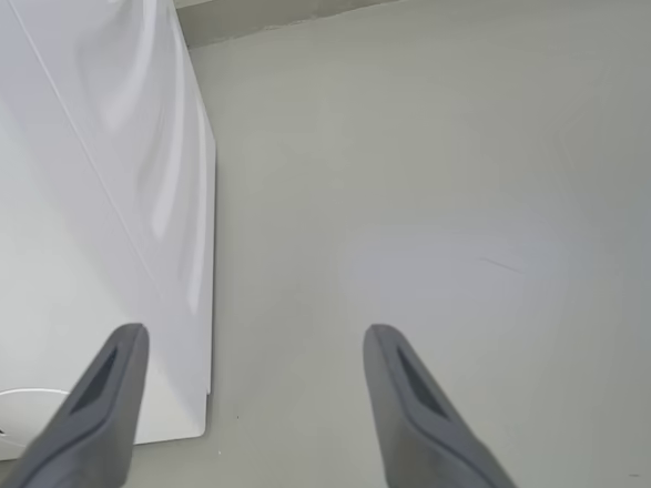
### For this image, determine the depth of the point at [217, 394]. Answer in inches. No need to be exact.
Somewhere near 18 in.

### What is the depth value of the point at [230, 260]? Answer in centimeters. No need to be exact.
Maybe 56 cm.

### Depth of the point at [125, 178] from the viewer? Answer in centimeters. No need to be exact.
32 cm, roughly.

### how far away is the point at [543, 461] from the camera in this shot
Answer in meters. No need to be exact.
Somewhere near 0.39 m.

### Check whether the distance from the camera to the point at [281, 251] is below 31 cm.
no

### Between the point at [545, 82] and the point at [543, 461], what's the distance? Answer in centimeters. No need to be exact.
Close to 46 cm.

